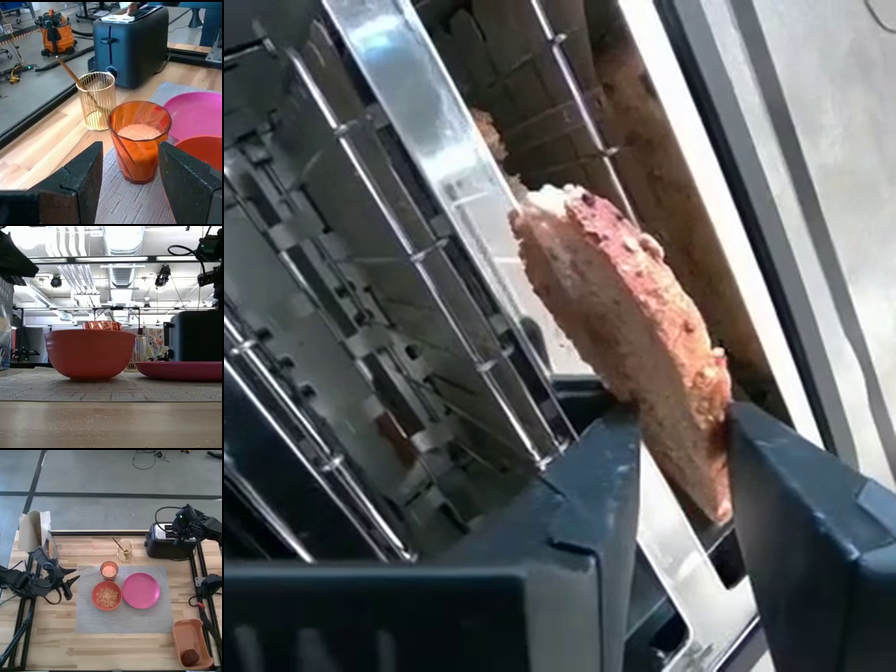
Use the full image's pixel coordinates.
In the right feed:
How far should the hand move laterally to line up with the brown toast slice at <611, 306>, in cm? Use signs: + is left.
+1.3

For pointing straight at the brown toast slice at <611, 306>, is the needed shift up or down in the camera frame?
up

